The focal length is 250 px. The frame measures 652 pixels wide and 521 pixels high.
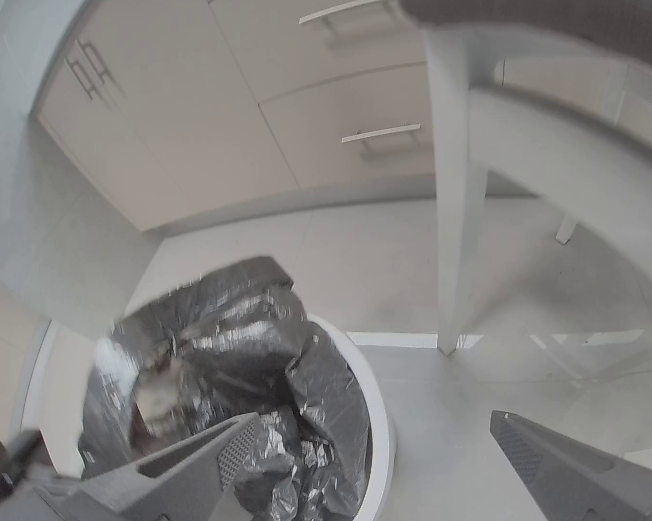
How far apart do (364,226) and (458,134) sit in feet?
1.699

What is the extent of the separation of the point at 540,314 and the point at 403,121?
0.444 meters

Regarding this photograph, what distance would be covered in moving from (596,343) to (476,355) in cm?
23.5

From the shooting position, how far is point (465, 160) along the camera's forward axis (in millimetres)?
119

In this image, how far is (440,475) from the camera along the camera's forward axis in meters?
0.254

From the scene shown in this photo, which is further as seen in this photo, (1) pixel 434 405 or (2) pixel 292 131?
(2) pixel 292 131

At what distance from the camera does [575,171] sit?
0.063m

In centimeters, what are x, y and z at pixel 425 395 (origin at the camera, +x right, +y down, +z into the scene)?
(15.8, 21.8, 34.0)

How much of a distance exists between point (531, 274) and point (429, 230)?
0.246 metres

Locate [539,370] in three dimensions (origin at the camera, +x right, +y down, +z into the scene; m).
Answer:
(0.345, 0.173, 0.282)

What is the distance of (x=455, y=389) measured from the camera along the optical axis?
1.072ft

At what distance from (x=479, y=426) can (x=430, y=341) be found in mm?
166

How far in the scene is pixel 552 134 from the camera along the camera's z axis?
0.214 ft

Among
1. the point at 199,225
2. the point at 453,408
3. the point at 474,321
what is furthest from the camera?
the point at 199,225

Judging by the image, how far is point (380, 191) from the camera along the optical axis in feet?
2.121

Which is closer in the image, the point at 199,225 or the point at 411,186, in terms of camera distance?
the point at 411,186

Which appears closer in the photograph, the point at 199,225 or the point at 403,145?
the point at 403,145

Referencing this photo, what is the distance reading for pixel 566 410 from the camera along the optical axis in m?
0.224

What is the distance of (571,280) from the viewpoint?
339 mm

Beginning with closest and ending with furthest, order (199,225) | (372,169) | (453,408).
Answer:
(453,408)
(372,169)
(199,225)

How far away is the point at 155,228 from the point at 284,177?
0.782 meters

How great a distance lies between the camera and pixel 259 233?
779 millimetres

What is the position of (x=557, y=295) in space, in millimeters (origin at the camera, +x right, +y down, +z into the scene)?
(432, 54, 338)
